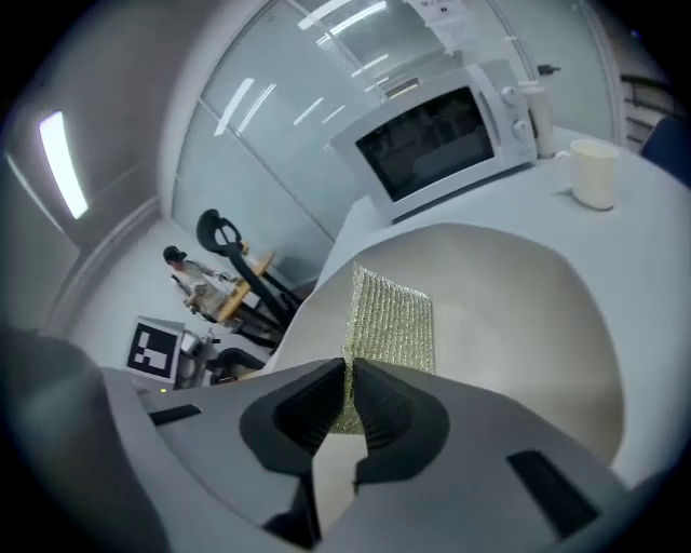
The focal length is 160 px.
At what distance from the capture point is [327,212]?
148.3cm

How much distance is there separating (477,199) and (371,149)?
0.814ft

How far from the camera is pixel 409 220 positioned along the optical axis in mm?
375

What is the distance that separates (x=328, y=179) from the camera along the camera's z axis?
124.8 cm

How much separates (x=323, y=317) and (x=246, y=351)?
127 millimetres

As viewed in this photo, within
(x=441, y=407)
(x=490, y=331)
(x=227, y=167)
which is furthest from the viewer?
(x=227, y=167)

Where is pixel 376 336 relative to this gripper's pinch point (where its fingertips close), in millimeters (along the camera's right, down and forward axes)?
(27, -8, 14)

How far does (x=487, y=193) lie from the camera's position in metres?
0.265

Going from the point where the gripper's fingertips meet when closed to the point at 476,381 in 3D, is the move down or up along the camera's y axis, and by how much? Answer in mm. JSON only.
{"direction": "down", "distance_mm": 48}

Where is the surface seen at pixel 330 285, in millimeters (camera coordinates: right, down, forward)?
(-30, 13, 257)

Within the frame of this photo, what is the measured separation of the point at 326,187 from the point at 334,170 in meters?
0.170

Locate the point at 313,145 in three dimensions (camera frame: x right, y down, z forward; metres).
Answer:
(-0.283, -1.025, 1.048)

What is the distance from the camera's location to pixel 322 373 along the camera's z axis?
8.3 cm

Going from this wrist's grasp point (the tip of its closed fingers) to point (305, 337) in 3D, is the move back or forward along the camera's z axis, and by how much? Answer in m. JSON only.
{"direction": "forward", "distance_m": 0.129}

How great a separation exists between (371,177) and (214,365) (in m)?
0.454

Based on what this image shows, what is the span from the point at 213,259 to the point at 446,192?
330.6 cm

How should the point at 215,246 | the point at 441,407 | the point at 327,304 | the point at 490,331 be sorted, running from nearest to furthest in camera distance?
the point at 441,407 → the point at 490,331 → the point at 327,304 → the point at 215,246

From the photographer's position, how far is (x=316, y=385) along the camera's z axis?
74 millimetres

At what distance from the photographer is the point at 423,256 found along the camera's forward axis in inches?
7.77

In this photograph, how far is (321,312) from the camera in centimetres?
25.2

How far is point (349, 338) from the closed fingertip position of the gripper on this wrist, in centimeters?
1.3

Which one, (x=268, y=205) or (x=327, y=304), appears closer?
(x=327, y=304)

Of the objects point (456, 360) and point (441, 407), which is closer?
point (441, 407)

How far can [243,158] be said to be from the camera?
116.0 centimetres

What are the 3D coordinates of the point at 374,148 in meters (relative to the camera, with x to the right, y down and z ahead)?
(0.051, -0.273, 0.291)

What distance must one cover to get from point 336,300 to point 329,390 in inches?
6.89

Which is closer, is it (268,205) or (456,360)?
(456,360)
